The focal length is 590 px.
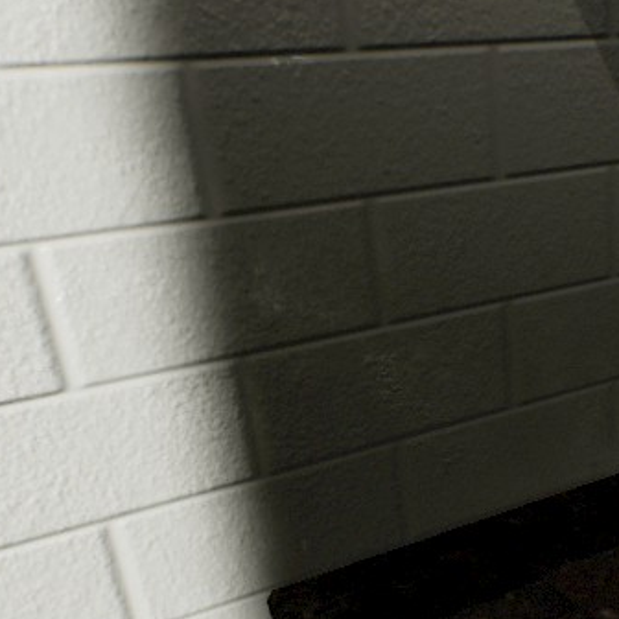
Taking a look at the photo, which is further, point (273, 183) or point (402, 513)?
point (402, 513)

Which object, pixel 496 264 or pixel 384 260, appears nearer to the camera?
pixel 384 260

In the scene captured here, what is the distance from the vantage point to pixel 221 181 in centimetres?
73

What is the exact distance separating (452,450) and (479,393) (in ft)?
0.31

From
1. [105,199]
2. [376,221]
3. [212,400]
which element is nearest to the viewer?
[105,199]

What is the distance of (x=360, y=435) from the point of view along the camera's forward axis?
81 cm

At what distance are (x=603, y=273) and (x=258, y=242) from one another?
547 millimetres

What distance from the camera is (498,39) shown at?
2.72 feet

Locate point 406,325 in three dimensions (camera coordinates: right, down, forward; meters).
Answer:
(0.13, 0.03, 0.82)

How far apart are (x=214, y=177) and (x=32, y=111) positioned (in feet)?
0.63

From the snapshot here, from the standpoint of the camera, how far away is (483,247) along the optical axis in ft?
2.78

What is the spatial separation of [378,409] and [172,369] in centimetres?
29

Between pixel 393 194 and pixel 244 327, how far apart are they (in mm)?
261

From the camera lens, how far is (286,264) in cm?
76

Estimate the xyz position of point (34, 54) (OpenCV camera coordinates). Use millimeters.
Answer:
(-278, -250, 659)

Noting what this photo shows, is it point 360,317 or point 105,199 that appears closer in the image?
point 105,199

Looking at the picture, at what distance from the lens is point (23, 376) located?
0.67 meters

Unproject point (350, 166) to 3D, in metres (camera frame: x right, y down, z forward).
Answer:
(0.05, -0.17, 0.78)

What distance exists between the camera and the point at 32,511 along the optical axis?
678 millimetres

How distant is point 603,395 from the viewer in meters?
0.94

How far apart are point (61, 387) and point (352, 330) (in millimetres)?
365

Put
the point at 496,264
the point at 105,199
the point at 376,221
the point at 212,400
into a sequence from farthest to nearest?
the point at 496,264 > the point at 376,221 > the point at 212,400 > the point at 105,199

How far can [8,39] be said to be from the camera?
651mm
